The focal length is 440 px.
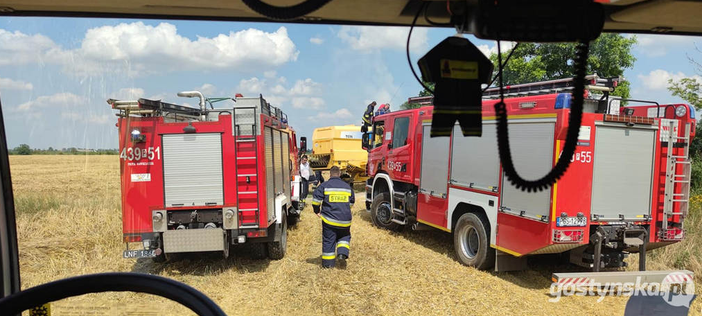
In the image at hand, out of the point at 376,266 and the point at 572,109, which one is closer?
the point at 572,109

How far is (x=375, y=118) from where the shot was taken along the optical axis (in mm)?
11315

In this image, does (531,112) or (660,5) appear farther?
(531,112)

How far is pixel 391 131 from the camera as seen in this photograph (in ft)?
34.3

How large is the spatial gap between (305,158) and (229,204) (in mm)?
7243

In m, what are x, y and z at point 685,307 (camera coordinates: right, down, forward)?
(3.77, 1.68, 4.97)

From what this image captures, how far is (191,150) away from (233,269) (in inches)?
83.9

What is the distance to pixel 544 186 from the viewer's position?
5.27ft

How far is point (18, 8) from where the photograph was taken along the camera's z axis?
1.86 m

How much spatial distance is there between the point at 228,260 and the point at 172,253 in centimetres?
100

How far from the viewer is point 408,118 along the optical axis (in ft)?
31.5

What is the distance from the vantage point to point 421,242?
960 cm

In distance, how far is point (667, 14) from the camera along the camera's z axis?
1.88m

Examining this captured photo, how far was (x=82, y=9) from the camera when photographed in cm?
184

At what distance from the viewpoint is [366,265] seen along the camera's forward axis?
7.40 metres

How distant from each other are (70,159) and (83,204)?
107 ft

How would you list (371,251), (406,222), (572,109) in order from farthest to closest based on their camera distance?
(406,222)
(371,251)
(572,109)

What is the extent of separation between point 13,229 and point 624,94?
74.8ft

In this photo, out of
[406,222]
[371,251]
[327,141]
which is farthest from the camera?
[327,141]

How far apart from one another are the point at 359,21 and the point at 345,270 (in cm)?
570

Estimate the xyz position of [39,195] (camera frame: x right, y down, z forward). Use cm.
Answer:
(-869, 103, 1225)

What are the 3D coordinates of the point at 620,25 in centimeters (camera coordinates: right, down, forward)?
(120, -59, 197)

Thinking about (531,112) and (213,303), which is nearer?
(213,303)
